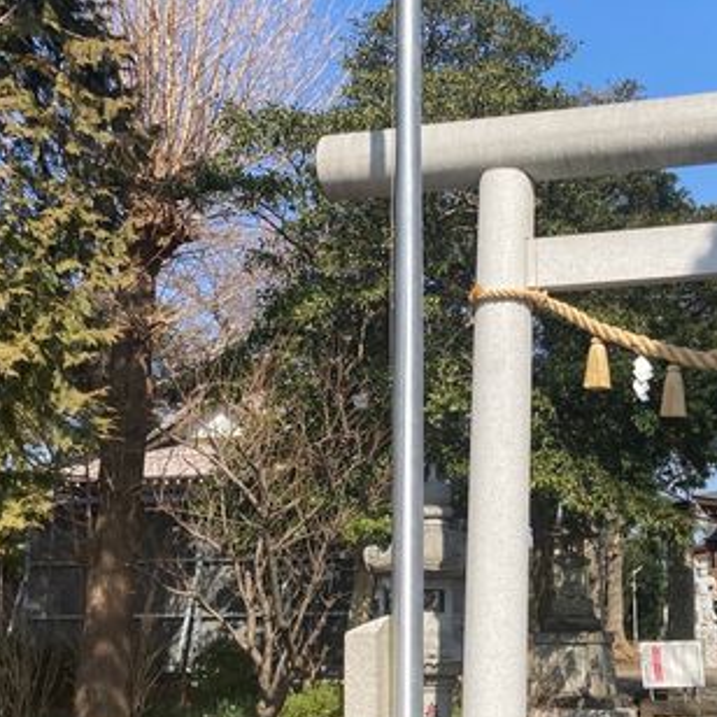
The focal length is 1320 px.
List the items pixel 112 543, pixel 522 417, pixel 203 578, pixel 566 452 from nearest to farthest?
pixel 522 417 → pixel 566 452 → pixel 112 543 → pixel 203 578

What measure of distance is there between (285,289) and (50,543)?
8.92 m

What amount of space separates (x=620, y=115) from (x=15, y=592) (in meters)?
15.5

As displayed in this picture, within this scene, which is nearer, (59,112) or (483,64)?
(59,112)

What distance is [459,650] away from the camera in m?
10.0

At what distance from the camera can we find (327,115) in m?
14.2

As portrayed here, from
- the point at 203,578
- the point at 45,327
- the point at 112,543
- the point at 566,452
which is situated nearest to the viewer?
the point at 45,327

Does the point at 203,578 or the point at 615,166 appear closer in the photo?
the point at 615,166

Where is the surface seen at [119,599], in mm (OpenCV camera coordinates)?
(-2917, 2963, 16333)

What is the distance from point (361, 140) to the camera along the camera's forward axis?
28.1ft

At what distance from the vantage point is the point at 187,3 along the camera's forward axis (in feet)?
53.5

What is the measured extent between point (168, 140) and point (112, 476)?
4033 mm

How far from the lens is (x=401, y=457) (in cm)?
638

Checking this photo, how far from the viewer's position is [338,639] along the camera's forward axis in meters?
19.3

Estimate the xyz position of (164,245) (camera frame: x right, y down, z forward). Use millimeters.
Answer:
(-2160, -1253, 15102)

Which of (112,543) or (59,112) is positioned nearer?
(59,112)

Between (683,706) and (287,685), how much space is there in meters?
6.85

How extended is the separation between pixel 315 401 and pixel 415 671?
26.8 feet

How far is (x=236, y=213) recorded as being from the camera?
15.8 m

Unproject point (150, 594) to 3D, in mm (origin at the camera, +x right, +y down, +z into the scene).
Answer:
(-2916, 3326, 18668)

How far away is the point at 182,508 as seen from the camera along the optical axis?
671 inches

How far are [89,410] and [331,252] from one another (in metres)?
6.76

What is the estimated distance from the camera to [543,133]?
8.39 meters
